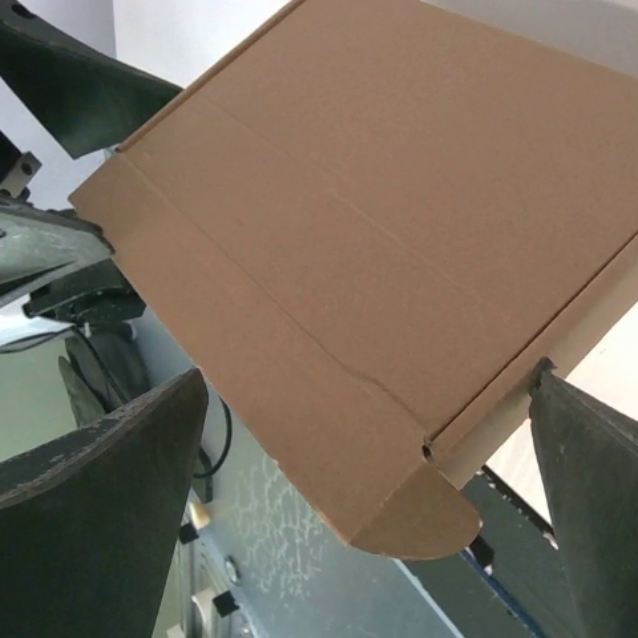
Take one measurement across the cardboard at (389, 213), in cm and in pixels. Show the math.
Physical span: about 15.6 cm
Edge pixels: (237, 414), (523, 38)
Apparent span = sqrt((523 - 237)^2 + (414 - 38)^2) = 472 px
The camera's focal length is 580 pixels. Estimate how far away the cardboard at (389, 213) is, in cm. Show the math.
Distance = focal length * physical span / apparent span = 580 * 15.6 / 472 = 19.2 cm
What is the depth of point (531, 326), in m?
0.148
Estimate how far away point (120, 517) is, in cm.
9.7
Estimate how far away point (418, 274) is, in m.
0.166
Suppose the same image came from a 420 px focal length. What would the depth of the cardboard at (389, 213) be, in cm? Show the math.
Distance = focal length * physical span / apparent span = 420 * 15.6 / 472 = 13.9 cm
